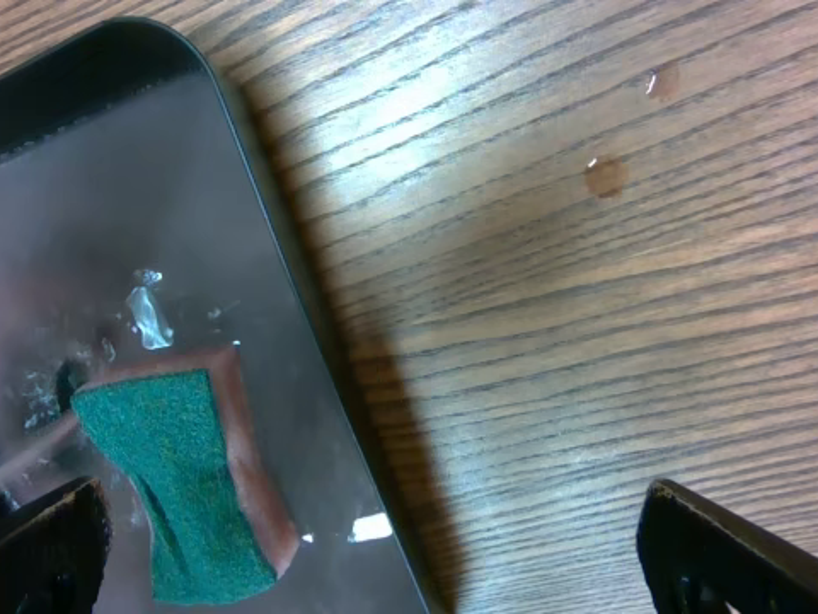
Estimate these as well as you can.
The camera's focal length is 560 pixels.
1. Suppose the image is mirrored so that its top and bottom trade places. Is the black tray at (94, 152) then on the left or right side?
left
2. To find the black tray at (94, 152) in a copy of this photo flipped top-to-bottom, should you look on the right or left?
left
